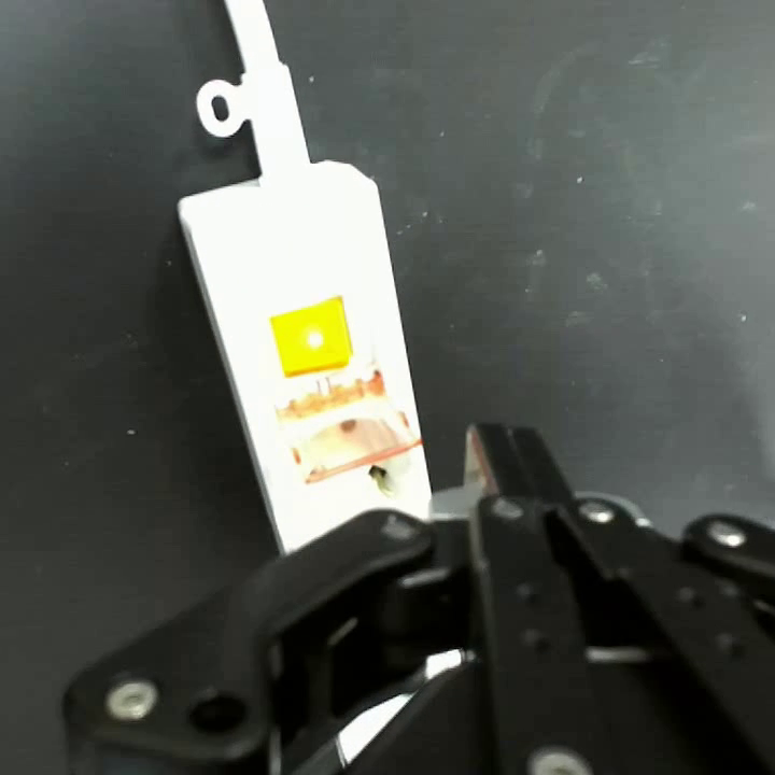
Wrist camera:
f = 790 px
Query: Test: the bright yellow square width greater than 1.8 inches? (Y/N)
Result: N
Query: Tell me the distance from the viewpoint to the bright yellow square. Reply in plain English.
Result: I'd say 9.1 inches.
